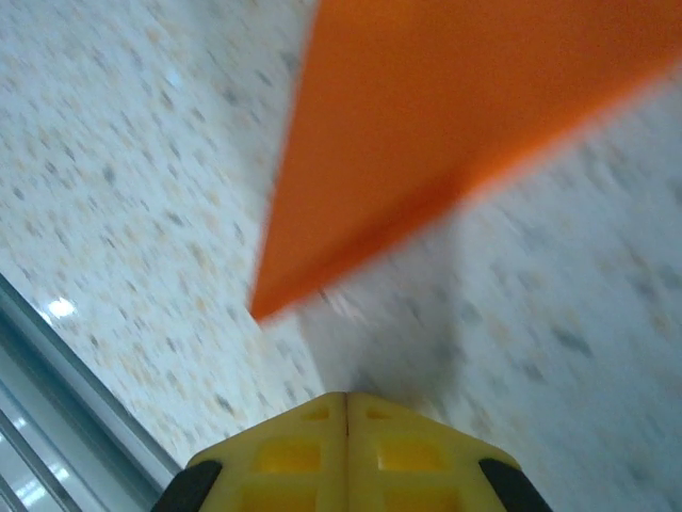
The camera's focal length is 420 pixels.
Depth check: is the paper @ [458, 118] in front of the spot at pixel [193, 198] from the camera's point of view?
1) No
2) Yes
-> 2
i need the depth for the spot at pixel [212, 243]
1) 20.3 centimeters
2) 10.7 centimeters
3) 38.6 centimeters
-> 2
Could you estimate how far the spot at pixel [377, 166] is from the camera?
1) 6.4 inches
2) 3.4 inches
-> 2
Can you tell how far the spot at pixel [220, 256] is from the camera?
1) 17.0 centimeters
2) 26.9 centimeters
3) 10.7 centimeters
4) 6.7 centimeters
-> 3
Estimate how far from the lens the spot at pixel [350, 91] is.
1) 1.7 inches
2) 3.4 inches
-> 2
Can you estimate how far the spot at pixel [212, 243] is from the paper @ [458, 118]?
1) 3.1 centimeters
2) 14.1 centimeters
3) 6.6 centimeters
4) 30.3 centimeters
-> 3
